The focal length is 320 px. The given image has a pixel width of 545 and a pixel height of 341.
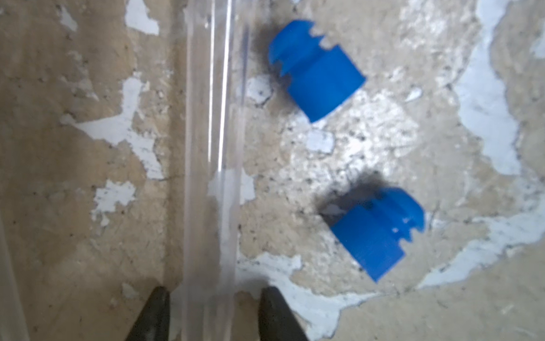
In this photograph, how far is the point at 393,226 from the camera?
0.288ft

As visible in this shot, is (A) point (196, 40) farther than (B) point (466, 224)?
No

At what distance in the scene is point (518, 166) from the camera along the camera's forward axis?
0.10 meters

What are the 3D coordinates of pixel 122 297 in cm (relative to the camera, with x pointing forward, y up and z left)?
(9.8, -3.7, 4.7)

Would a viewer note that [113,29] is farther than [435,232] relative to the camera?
No

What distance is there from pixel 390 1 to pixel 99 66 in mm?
77

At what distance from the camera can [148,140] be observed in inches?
3.32

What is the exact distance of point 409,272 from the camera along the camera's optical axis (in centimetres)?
10.7

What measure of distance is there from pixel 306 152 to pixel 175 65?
0.04 m

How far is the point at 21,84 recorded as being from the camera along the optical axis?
0.245 ft

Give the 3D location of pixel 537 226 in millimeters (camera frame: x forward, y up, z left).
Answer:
(107, -14, -73)

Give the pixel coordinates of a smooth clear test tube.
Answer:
(210,143)

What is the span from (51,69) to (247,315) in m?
0.09

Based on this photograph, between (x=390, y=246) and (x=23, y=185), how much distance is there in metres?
0.10

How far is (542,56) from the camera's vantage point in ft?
0.30

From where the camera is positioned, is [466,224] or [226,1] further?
[466,224]

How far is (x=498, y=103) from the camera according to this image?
94 mm

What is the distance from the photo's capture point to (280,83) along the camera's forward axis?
0.278ft
